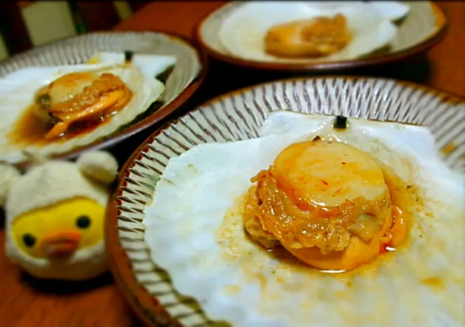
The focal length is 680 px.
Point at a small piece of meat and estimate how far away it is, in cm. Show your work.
Position in the image: (80, 99)
Edges: (34, 112), (126, 86)
Size in pixels = sqrt((126 - 34)**2 + (112 - 86)**2) = 96 px
True size ~ 5.2 cm
Depth = focal length * true size / size in pixels = 680 * 5.2 / 96 = 36.8 cm
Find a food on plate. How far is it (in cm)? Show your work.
Position in the image: (324, 206)
Edges: (249, 190), (404, 223)
Size in pixels = sqrt((404 - 249)**2 + (223 - 190)**2) = 158 px
True size ~ 6.5 cm
Depth = focal length * true size / size in pixels = 680 * 6.5 / 158 = 28.0 cm
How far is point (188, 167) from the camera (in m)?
0.300
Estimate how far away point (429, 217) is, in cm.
28.1
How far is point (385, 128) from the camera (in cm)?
31.0
